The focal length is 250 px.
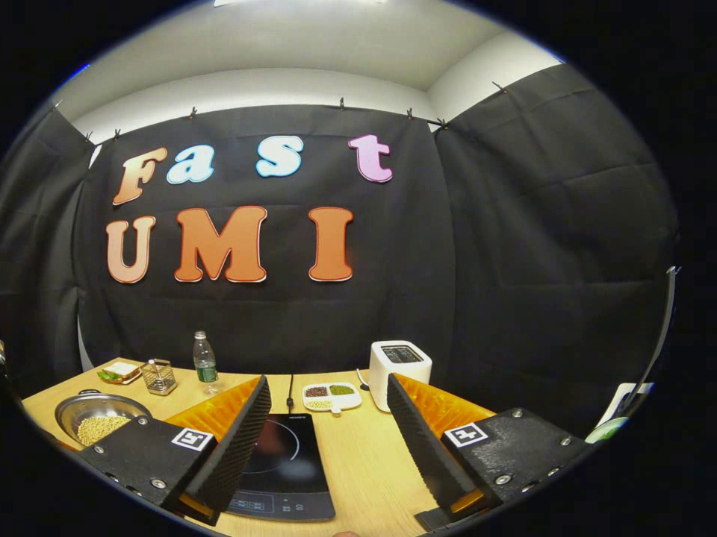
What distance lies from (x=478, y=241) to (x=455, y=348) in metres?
0.534

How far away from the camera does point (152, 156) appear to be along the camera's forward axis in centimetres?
67.8

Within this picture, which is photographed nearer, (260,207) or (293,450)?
(293,450)

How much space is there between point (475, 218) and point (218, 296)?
1117mm

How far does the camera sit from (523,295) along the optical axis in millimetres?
721

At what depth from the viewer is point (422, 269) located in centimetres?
98.9

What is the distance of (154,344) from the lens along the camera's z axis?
0.663 m

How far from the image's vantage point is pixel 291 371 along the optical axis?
2.751ft

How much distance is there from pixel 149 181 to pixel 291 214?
69.4cm

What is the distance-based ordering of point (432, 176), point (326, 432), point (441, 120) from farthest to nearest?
point (441, 120) → point (432, 176) → point (326, 432)

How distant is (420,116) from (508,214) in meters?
0.902

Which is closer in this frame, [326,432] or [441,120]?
[326,432]

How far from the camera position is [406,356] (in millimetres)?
550

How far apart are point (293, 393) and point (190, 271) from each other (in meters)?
0.626

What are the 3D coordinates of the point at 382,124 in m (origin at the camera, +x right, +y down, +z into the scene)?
(0.153, -0.852, 1.049)

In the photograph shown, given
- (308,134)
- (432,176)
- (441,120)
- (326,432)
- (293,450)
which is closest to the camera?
(293,450)

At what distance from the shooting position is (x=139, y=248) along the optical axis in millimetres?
651

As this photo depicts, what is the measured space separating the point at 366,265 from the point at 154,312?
0.888 meters

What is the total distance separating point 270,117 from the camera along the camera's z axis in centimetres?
89.8

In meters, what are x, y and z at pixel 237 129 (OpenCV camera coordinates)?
(-0.532, -0.753, 0.839)

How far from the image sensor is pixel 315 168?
918 mm

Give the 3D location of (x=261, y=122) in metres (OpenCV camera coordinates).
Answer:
(-0.430, -0.804, 0.881)
